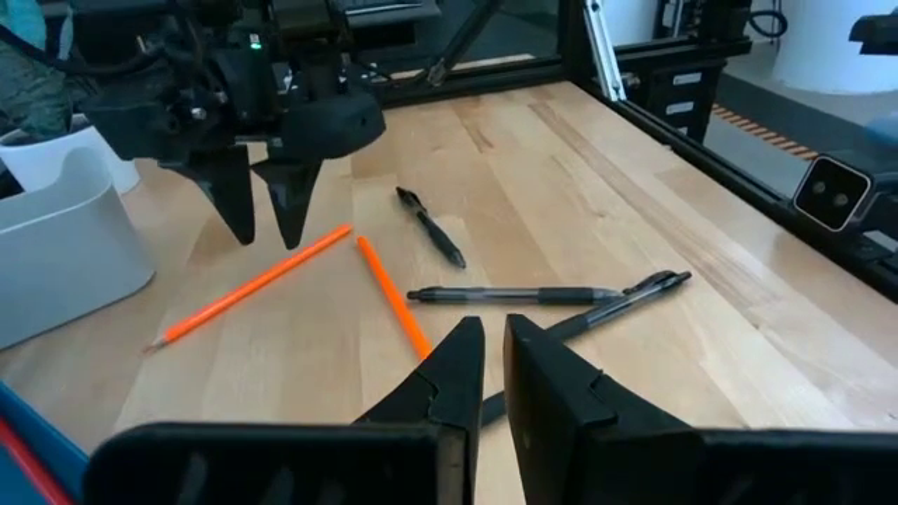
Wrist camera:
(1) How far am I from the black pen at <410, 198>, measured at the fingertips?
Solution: 31.8 centimetres
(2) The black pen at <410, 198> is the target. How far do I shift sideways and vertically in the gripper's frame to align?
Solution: 5.0 centimetres left, then 3.6 centimetres down
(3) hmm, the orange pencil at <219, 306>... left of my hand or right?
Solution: left
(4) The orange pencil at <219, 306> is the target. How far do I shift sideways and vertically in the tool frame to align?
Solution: 17.8 centimetres left, then 8.8 centimetres down
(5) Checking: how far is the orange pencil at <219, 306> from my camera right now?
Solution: 32.4 centimetres
